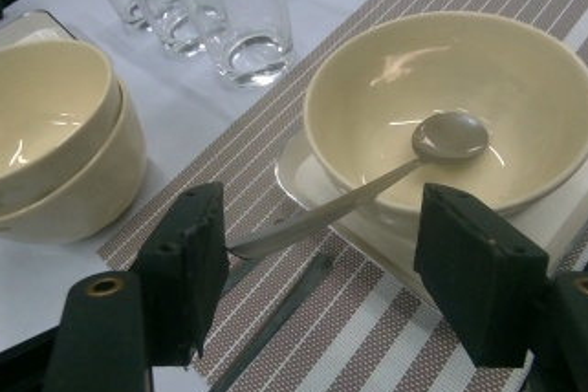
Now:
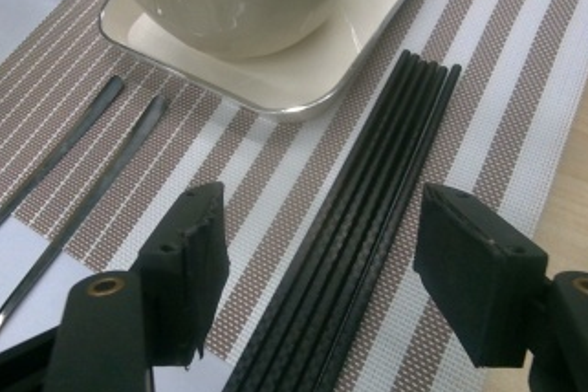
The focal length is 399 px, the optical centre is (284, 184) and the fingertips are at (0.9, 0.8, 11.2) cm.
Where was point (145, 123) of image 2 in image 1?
[307, 277]
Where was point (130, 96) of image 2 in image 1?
[293, 243]
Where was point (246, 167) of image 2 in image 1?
[411, 357]
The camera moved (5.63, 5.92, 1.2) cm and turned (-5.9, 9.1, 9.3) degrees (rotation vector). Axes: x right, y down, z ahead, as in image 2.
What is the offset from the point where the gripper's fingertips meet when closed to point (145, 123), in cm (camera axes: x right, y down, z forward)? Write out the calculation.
Same point in image 1: (307, 277)
Lens distortion: small
Without the rotation = (307, 277) rotated by (5.9, -9.1, -9.3) degrees = (255, 235)
Disparity in y = 235 - 123 = 112 px
Pixels from centre = 235 - 184 = 51 px
Depth = (focal length · move down - pixels from centre · move ahead) / disparity = (399 · 5.92 - 51 · 1.2) / 112 = (2362.08 - 61.2) / 112 = 2300.88 / 112 = 20.5 cm
Right of the camera = (x - centre x) · depth / focal length = (145 - 284) · 20.5 / 399 = -7.1 cm
Down from the camera = (y - centre y) · depth / focal length = (123 - 184) · 20.5 / 399 = -3.1 cm
Offset = (right, down, depth) - fingertips = (-7.1, -3.1, 20.5) - (0.9, 0.8, 11.2) = (-8.0, -3.9, 9.3) cm
If I closed now, would that point be between the fingertips? no
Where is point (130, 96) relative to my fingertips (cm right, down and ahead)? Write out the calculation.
Same point in image 1: (293, 243)
Lens distortion: small
Without the rotation = (293, 243) rotated by (5.9, -9.1, -9.3) degrees = (236, 205)
Disparity in y = 205 - 96 = 109 px
Pixels from centre = 205 - 184 = 21 px
Depth = (focal length · move down - pixels from centre · move ahead) / disparity = (399 · 5.92 - 21 · 1.2) / 109 = (2362.08 - 25.2) / 109 = 2336.88 / 109 = 21.4 cm
Right of the camera = (x - centre x) · depth / focal length = (130 - 284) · 21.4 / 399 = -8.3 cm
Down from the camera = (y - centre y) · depth / focal length = (96 - 184) · 21.4 / 399 = -4.7 cm
Offset = (right, down, depth) - fingertips = (-8.3, -4.7, 21.4) - (0.9, 0.8, 11.2) = (-9.2, -5.5, 10.2) cm
If I closed now, would that point be between the fingertips? no
